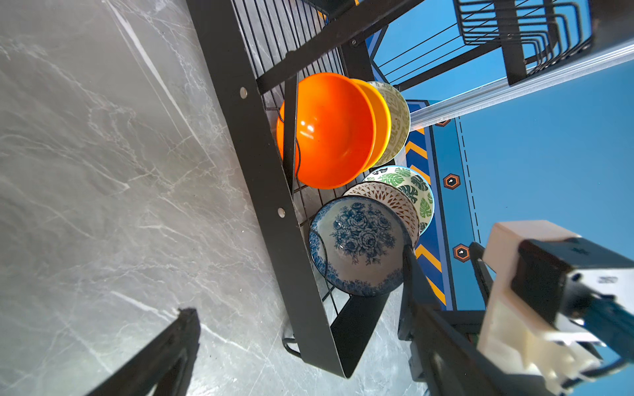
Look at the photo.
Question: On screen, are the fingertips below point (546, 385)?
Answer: No.

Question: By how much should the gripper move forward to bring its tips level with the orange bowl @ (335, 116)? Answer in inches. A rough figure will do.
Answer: 8 in.

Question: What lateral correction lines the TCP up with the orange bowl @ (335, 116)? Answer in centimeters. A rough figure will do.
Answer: Right: 3 cm.

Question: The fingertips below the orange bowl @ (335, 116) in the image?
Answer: Yes.

